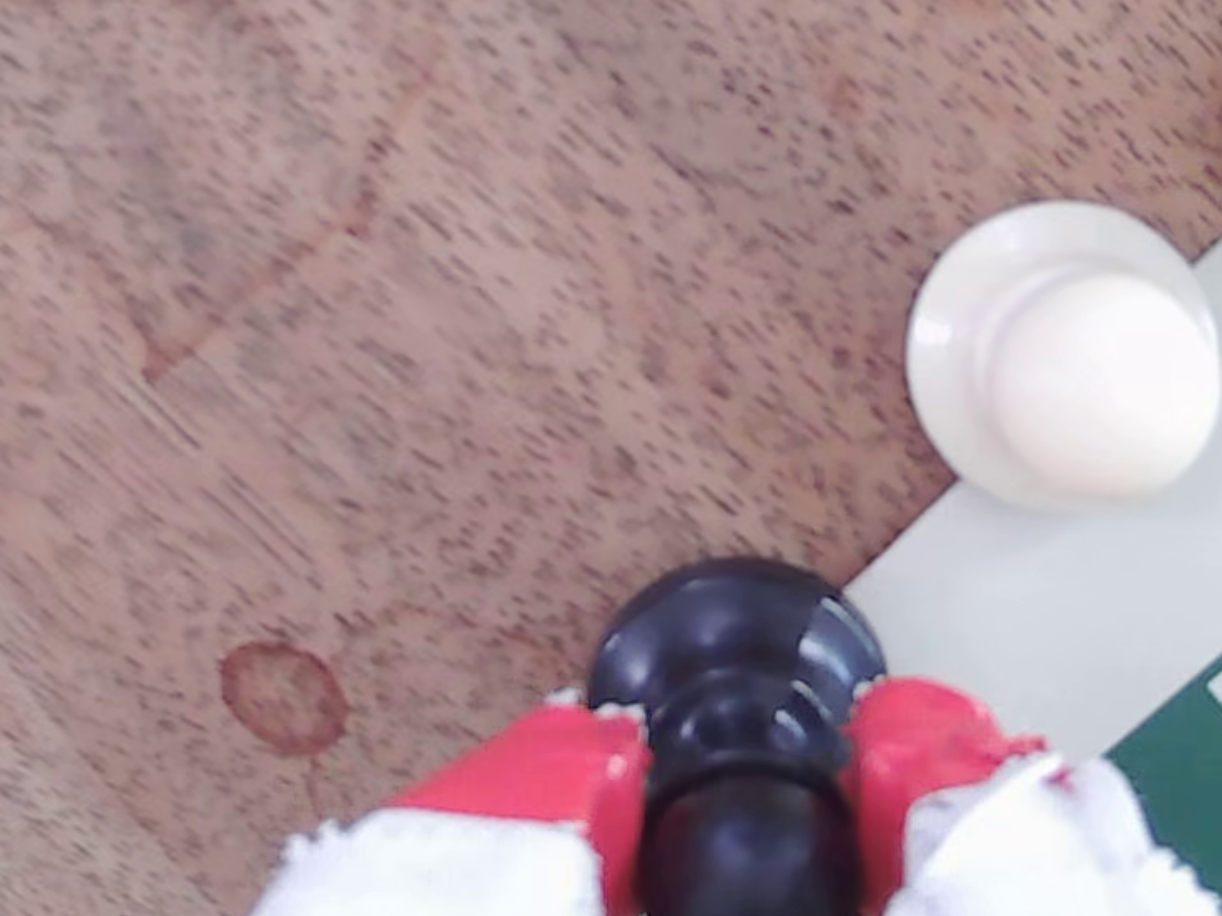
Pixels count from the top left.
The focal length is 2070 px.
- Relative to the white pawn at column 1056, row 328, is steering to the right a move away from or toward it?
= toward
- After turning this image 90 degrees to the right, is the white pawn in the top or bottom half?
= bottom
